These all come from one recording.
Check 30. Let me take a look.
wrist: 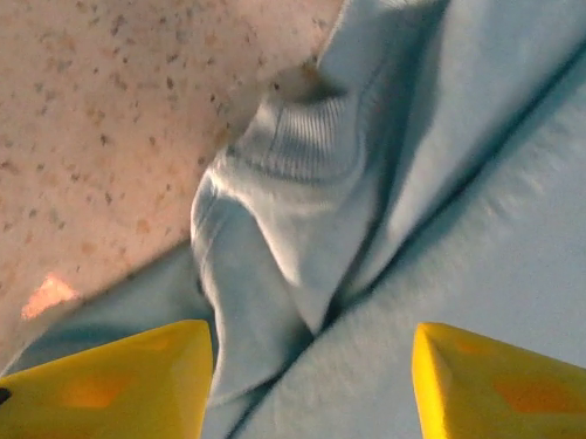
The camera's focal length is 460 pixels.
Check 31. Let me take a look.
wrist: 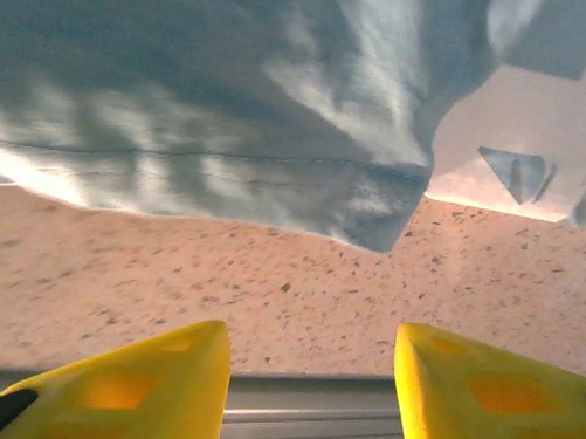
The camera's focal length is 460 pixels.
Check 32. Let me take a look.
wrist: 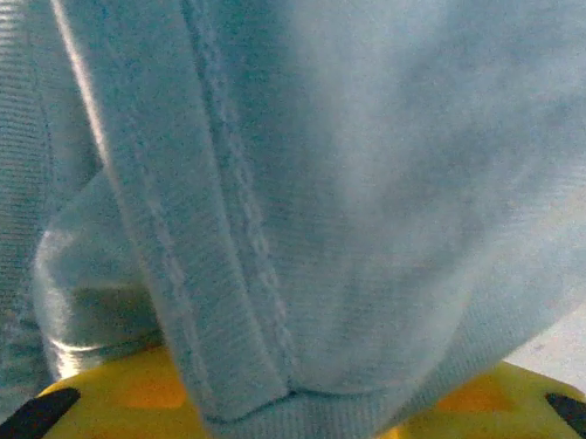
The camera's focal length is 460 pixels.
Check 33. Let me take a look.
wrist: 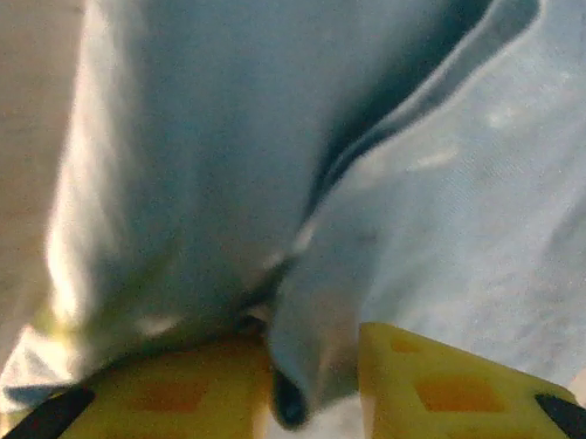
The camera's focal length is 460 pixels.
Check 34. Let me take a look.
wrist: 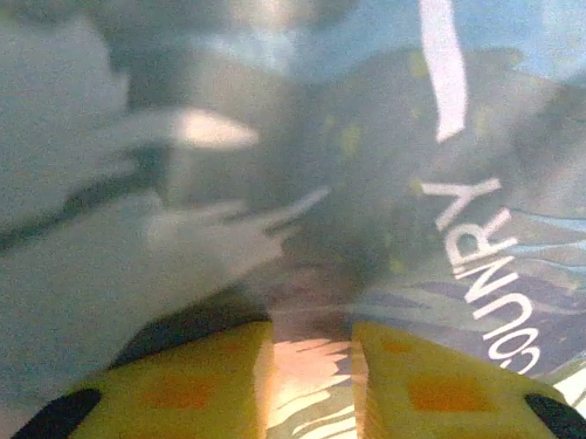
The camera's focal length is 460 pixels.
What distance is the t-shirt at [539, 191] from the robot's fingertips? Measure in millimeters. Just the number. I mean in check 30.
126
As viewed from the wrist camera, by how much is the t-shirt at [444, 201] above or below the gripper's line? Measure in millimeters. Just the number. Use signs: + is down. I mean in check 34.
-28
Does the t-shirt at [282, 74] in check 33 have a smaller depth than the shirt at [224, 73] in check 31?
Yes
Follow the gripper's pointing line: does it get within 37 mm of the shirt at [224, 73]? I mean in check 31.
No
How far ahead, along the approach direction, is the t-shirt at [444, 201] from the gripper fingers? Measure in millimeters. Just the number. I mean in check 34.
11
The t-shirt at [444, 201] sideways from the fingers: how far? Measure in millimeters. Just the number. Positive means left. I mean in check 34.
-26
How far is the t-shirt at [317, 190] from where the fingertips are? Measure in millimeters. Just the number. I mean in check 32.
39
